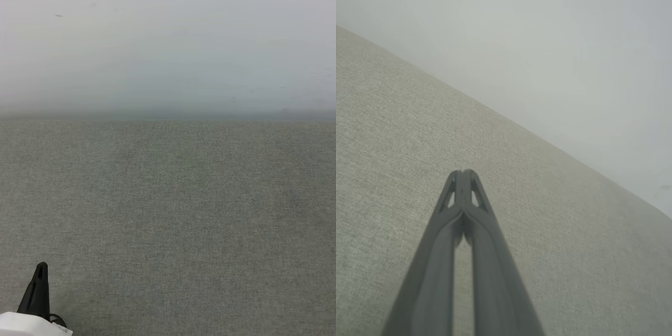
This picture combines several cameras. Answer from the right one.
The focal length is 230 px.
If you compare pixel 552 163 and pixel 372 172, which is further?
pixel 552 163

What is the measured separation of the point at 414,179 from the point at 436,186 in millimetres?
24

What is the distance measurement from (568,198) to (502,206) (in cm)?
14.4

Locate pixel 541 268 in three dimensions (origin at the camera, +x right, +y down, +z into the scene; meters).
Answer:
(0.039, 0.104, 0.246)

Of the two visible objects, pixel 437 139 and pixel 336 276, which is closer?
pixel 336 276

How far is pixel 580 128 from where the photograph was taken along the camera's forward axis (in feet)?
2.289

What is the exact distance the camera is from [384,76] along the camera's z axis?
31.2 centimetres

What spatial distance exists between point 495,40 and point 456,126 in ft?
1.104

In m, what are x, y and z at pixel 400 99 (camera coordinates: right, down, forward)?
(-0.141, -0.094, 0.293)

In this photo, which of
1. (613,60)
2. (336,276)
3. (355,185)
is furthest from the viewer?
(613,60)

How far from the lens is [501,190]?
11.19 inches

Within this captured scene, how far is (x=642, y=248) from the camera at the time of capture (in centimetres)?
40.6

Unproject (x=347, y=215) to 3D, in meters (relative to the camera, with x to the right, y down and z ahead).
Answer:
(-0.121, 0.038, 0.162)

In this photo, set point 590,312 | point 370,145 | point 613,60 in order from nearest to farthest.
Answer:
1. point 370,145
2. point 590,312
3. point 613,60

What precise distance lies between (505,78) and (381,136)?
443 mm

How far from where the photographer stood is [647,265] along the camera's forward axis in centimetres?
37.9

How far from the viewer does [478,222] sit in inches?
3.01

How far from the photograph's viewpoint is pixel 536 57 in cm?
57.2

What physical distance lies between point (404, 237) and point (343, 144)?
0.349 ft

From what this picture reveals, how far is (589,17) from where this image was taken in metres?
0.523

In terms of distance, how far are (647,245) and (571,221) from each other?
190 mm

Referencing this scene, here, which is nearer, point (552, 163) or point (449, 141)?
point (449, 141)

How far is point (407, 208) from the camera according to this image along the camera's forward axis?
0.642ft
